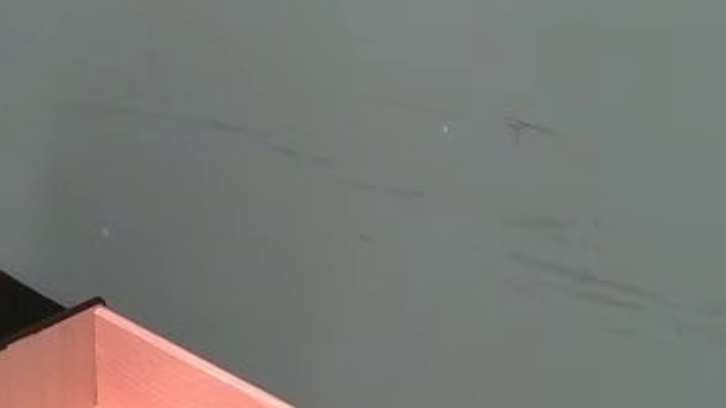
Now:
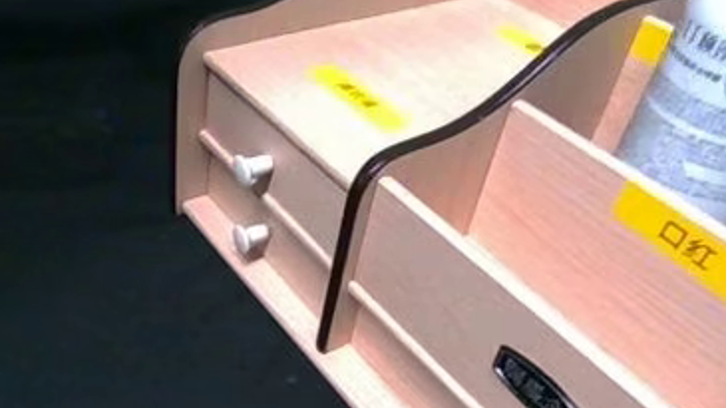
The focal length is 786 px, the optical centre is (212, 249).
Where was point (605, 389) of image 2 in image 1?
out of view
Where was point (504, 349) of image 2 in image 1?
out of view
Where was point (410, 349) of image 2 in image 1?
out of view
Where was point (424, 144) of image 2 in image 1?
out of view
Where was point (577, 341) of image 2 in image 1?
out of view
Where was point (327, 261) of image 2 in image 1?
out of view
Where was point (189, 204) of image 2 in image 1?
out of view
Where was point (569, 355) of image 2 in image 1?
out of view
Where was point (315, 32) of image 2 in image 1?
out of view
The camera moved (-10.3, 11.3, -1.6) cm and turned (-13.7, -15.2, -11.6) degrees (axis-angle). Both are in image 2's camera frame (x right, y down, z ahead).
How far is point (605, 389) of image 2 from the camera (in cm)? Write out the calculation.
Match in image 1: out of view, so can't triangulate
Depth by eye ~ 19.7 cm
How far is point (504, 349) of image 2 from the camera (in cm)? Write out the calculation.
Match in image 1: out of view, so can't triangulate
Depth by eye ~ 22.3 cm
